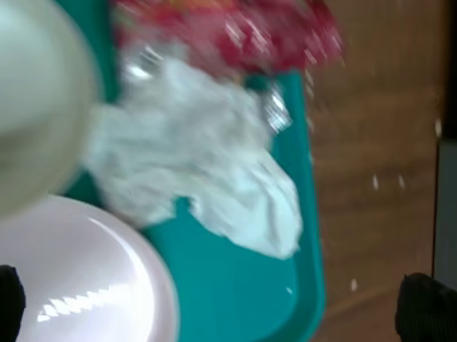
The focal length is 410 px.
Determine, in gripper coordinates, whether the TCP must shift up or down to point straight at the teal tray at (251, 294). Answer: down
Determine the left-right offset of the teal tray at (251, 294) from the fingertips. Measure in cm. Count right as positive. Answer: 3.0
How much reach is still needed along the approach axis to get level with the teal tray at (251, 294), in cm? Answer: 15.5
